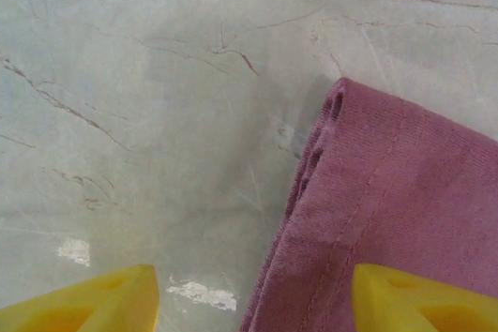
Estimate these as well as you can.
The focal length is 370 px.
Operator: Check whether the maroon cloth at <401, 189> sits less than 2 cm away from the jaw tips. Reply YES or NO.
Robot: NO
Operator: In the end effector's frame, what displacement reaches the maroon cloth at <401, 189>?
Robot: right: 3.7 cm, up: 2.2 cm, forward: 1.0 cm
